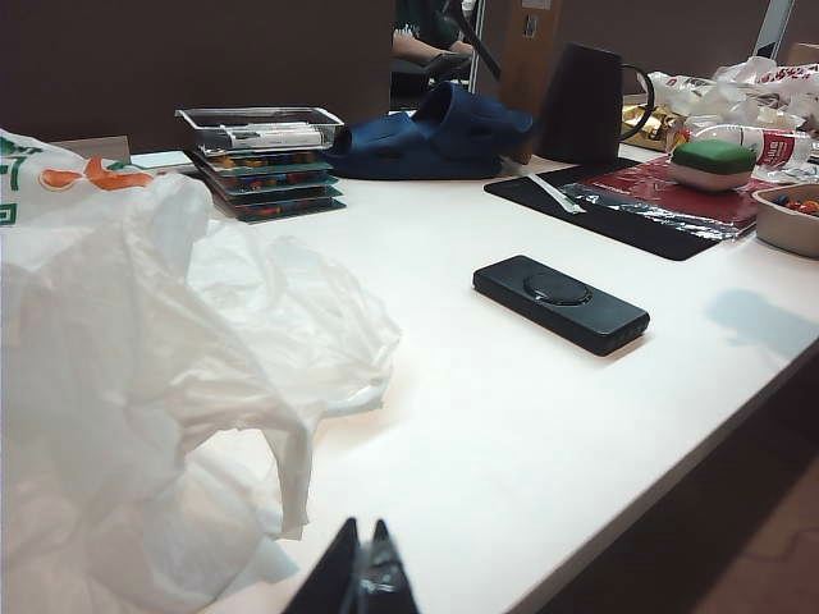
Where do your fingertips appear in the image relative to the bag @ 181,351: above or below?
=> below
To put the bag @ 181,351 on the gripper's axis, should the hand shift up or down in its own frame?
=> down
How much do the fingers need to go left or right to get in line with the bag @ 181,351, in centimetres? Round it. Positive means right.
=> -8
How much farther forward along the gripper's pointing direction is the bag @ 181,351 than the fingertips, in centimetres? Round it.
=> 11
